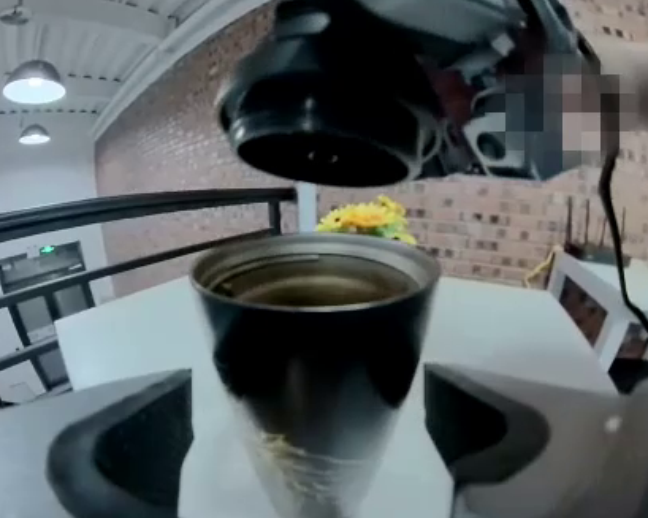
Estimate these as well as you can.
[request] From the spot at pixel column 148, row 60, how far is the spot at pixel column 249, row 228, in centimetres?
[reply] about 220.1 cm
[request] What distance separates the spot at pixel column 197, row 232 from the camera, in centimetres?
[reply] about 194.0 cm
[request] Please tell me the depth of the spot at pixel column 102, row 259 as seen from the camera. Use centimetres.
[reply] about 365.4 cm
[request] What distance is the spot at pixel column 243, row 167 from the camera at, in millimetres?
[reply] about 1522 mm
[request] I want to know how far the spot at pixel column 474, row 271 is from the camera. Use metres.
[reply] about 1.035 m
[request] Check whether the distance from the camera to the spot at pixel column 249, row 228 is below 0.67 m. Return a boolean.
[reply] false
